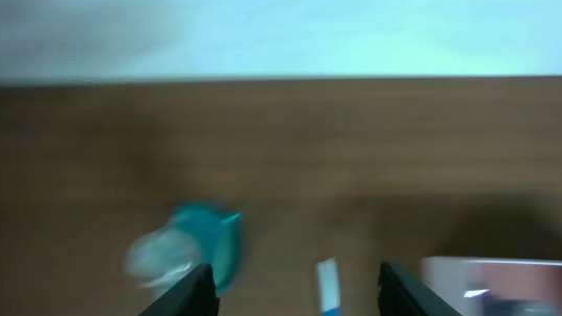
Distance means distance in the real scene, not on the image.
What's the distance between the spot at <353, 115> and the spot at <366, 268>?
about 17.7 centimetres
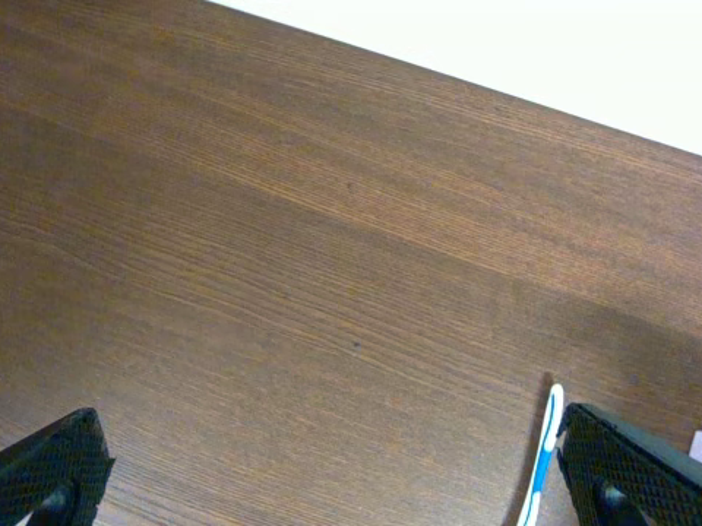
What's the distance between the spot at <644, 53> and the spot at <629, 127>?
about 6.3 centimetres
